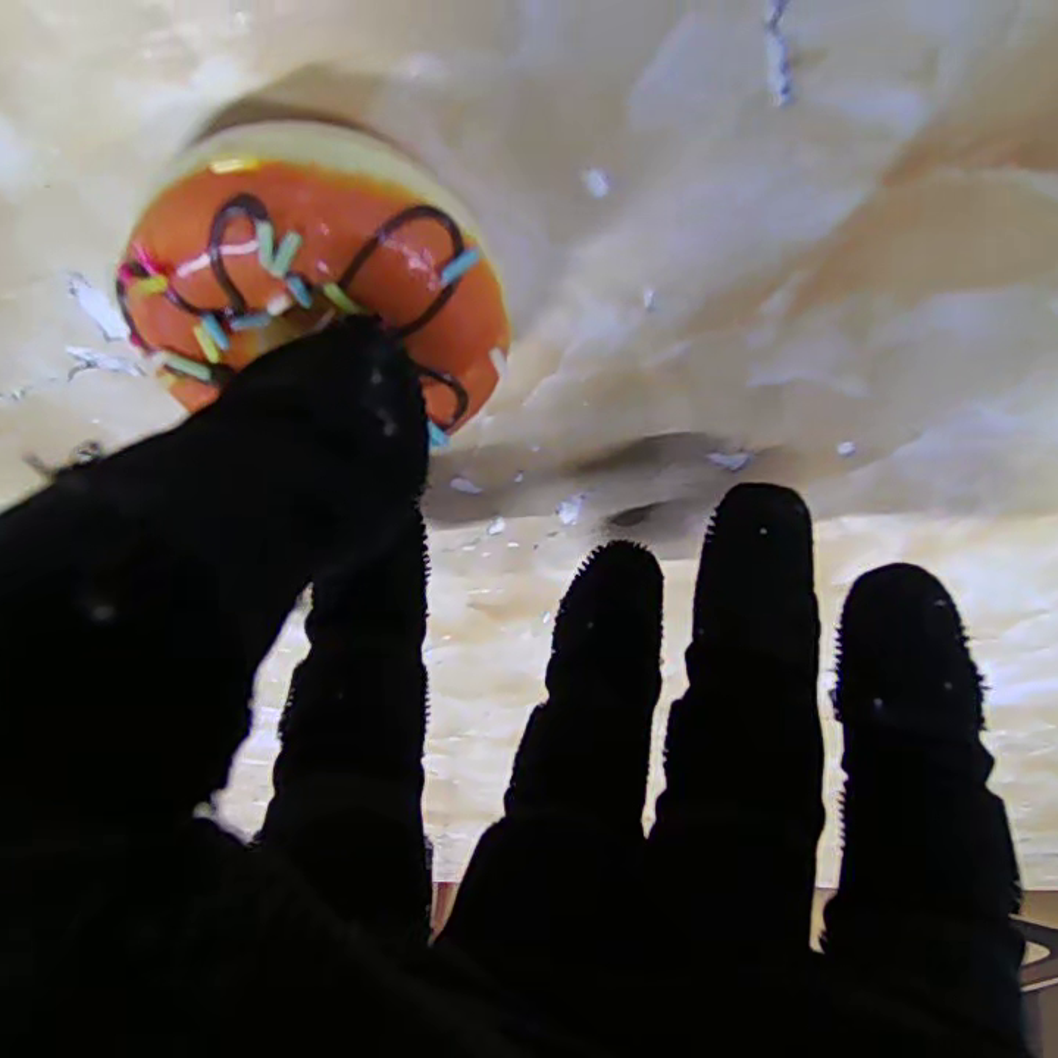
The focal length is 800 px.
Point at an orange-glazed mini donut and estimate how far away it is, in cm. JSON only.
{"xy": [303, 229], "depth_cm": 9.5}
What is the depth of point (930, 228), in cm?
10.0
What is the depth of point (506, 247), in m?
0.107
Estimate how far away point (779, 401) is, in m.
0.128
